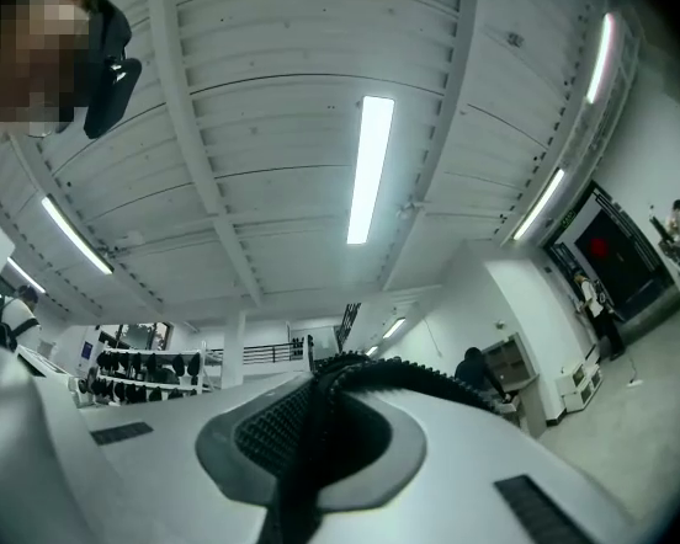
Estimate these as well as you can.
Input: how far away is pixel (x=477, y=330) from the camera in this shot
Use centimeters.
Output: 278.3
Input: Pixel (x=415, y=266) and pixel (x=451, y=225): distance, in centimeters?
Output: 95.2
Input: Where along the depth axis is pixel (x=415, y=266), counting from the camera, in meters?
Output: 3.330
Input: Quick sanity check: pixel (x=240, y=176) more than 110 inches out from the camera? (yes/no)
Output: no
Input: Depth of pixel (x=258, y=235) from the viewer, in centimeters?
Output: 210.7
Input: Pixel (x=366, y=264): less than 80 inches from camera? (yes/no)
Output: no
